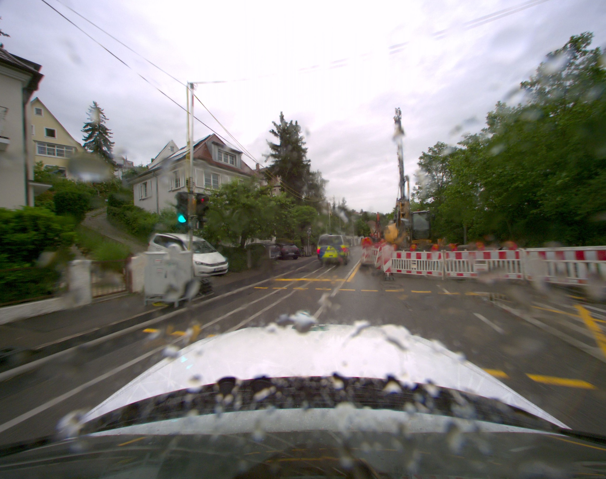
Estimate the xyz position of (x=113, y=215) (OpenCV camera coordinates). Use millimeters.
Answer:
(-16442, -1919, 19245)

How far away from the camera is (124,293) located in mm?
6735

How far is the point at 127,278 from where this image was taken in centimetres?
823

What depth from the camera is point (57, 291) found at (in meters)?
5.36

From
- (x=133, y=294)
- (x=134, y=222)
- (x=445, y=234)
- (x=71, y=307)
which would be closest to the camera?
(x=71, y=307)

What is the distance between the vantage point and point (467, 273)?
8009 millimetres

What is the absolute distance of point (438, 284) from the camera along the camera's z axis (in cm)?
735

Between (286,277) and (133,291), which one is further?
(286,277)

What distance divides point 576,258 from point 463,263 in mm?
7192

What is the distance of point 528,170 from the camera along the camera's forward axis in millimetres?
14987

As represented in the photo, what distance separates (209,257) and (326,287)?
231 inches

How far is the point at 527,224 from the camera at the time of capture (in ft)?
42.1

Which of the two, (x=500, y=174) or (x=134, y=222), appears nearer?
(x=500, y=174)

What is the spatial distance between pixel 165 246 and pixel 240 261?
358 cm

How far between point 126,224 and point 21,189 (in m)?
9.68

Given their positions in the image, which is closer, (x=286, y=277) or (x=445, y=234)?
(x=286, y=277)

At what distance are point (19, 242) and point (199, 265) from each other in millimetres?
4967

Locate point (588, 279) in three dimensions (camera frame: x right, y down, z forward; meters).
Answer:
(7.11, 1.04, 5.73)

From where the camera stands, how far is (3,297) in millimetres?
4570

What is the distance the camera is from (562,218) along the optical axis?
487 inches

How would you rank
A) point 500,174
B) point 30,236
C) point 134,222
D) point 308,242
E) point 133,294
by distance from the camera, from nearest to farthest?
point 30,236
point 133,294
point 500,174
point 134,222
point 308,242

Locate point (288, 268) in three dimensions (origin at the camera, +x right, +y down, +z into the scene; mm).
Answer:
(-1111, 1746, 13366)

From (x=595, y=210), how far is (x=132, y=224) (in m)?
26.0
